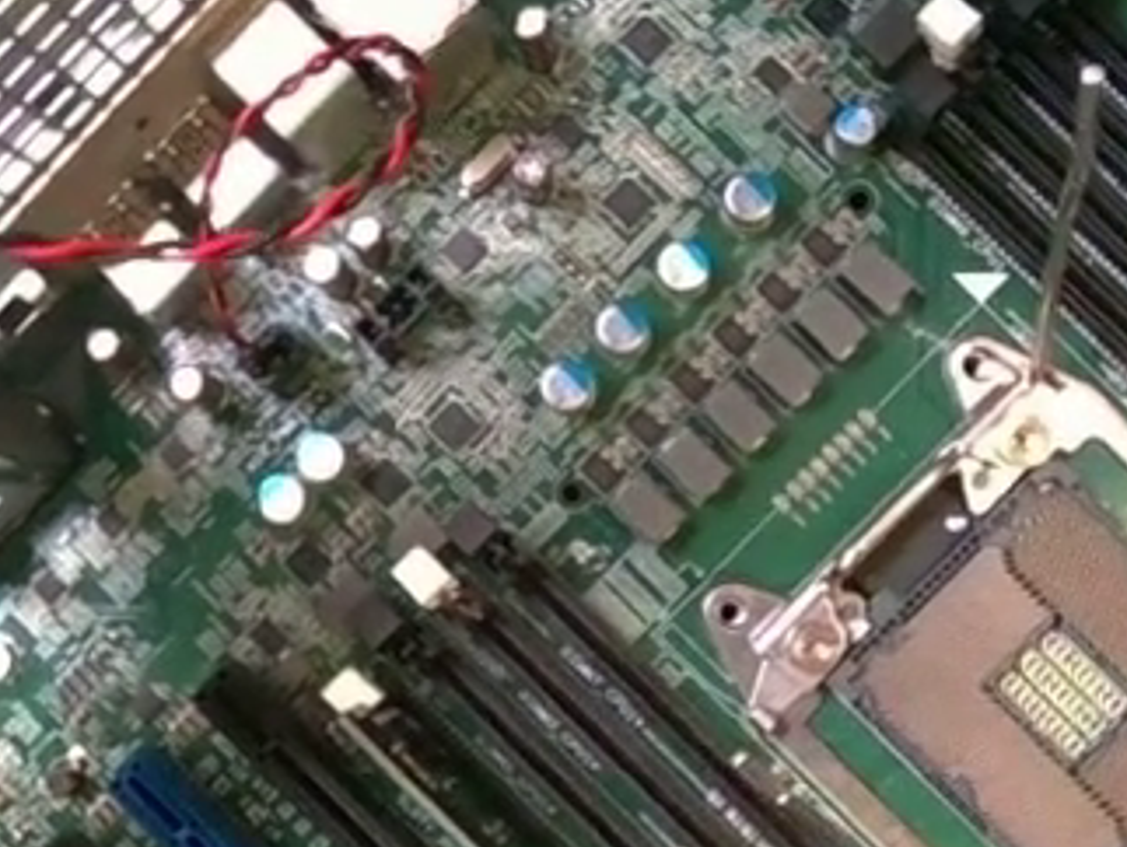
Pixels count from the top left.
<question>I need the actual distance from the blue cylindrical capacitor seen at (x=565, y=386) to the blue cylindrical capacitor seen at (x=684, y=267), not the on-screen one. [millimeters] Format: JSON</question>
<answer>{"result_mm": 26}</answer>
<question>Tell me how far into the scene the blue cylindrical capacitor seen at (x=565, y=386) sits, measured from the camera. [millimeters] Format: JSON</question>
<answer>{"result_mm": 219}</answer>
